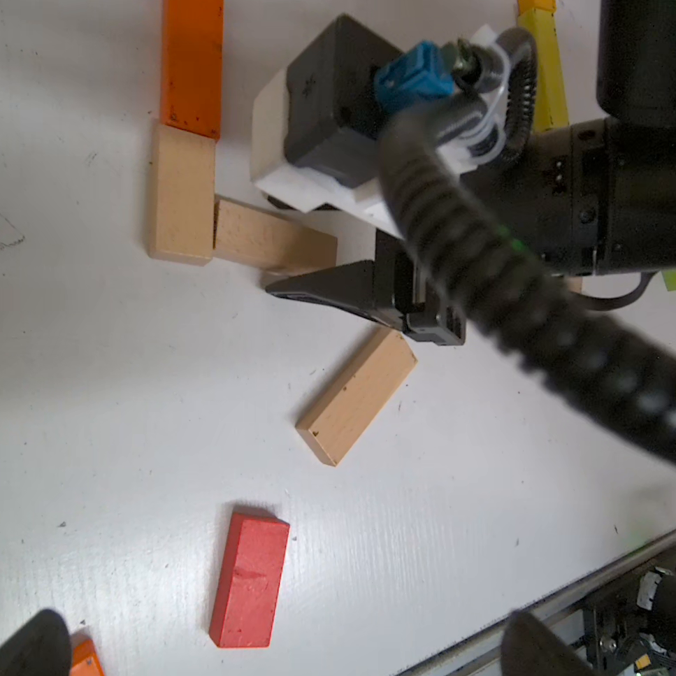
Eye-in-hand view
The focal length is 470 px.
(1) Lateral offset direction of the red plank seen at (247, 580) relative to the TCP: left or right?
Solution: Hmm, left.
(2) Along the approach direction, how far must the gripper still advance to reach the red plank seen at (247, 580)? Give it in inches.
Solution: 4.2 inches ahead.
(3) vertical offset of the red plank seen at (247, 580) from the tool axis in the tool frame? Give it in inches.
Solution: The gripper should go 4.3 inches down.
